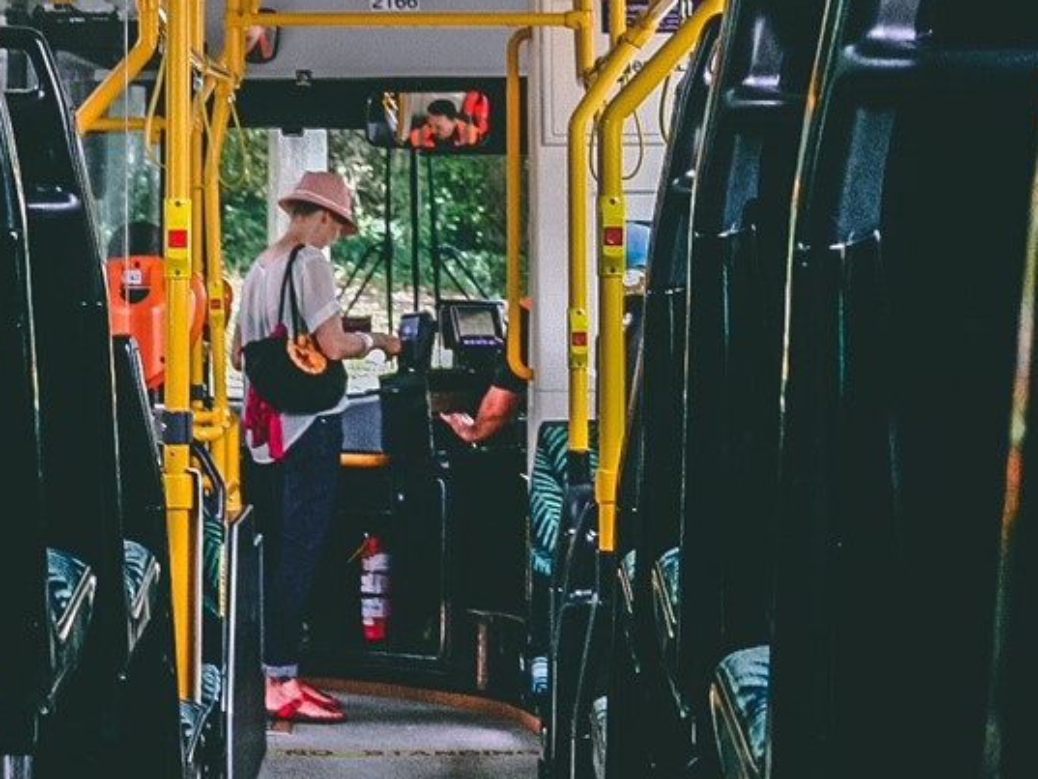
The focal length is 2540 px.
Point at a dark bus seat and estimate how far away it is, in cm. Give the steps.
Location: (662, 372)
Edge pixels: (633, 667), (708, 24)
Apparent size = sqrt((708 - 633)**2 + (667 - 24)**2) = 647 px
Actual size ~ 110.4 cm
Distance = focal length * actual size / apparent size = 2540 * 110.4 / 647 = 433.4 cm
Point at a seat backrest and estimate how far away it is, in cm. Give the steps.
Location: (68, 327)
Edge pixels: (33, 31), (115, 669)
Apparent size = sqrt((115 - 33)**2 + (669 - 31)**2) = 643 px
Actual size ~ 106.3 cm
Distance = focal length * actual size / apparent size = 2540 * 106.3 / 643 = 419.9 cm
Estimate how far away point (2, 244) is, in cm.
386.7
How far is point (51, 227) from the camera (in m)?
4.19
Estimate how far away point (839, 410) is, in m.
3.48
